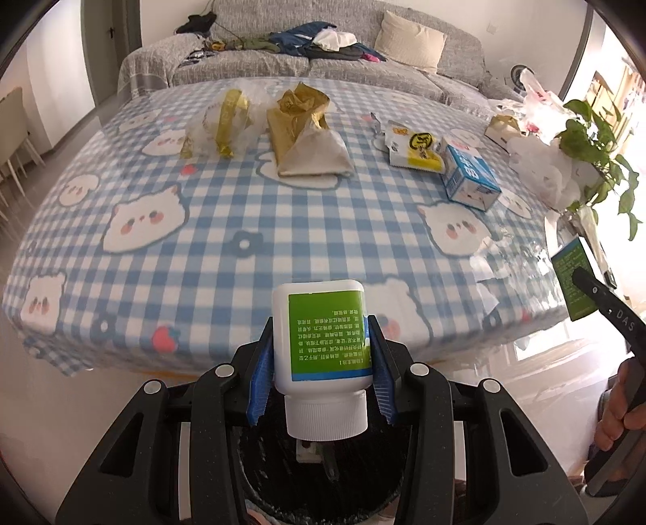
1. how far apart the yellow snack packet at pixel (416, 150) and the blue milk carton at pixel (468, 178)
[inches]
~3.9 in
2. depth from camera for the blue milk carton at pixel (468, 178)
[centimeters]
23.9 cm from the camera.
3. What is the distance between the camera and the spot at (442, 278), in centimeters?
Somewhere near 20.7 cm.
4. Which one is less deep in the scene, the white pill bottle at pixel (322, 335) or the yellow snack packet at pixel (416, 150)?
The nearer one is the white pill bottle.
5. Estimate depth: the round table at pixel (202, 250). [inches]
I'd say 7.6 in.
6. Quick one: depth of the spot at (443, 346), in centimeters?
Depth: 18.6 cm.
